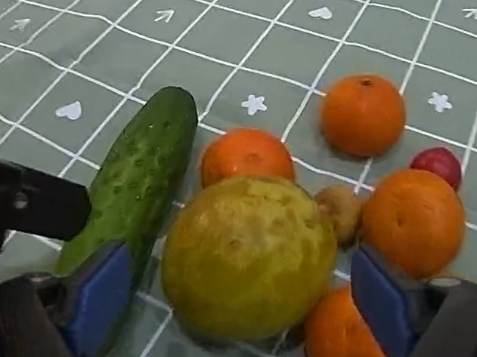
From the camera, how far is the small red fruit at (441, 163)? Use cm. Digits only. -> 25
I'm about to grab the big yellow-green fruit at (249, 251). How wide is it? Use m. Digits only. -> 0.07
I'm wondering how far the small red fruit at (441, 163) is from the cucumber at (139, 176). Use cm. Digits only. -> 14
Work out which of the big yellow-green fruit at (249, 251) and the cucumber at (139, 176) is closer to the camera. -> big yellow-green fruit
